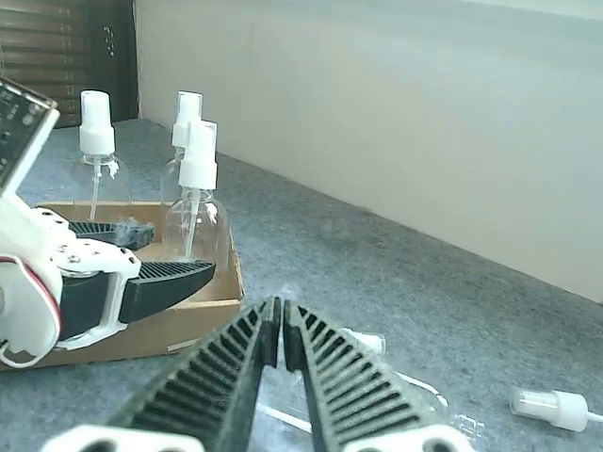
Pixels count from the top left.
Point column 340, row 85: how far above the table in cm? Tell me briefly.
It's 13.5 cm up.

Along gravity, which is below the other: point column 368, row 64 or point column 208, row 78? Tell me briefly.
It's point column 208, row 78.

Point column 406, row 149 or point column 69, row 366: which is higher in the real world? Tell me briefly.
Point column 406, row 149 is higher.

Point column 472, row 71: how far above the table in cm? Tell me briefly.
It's 17.8 cm up.

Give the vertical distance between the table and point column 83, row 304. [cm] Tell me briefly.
Its height is 8.3 cm.

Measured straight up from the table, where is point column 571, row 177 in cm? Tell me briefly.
Its height is 10.7 cm.

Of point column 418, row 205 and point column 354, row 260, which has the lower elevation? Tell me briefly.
Point column 354, row 260 is lower.

